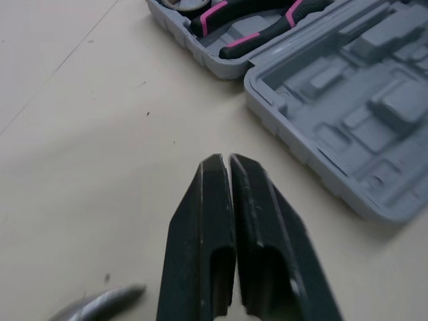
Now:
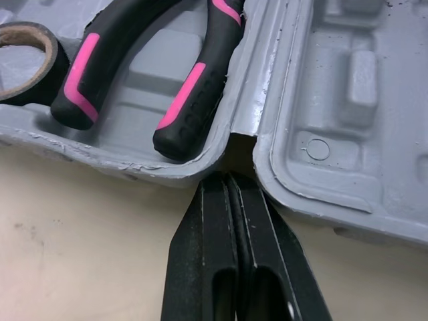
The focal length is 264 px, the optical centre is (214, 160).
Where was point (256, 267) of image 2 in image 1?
on the gripper
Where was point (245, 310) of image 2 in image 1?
on the gripper
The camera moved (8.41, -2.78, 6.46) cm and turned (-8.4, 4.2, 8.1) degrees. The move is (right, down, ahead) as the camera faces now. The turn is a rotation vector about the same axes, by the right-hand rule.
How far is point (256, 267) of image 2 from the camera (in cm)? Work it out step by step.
Match in image 1: it moves with the camera, so can't triangulate
Depth by eye: about 5.6 cm
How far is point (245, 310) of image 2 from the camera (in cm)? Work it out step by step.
Match in image 1: it moves with the camera, so can't triangulate
Depth by eye: about 6.1 cm
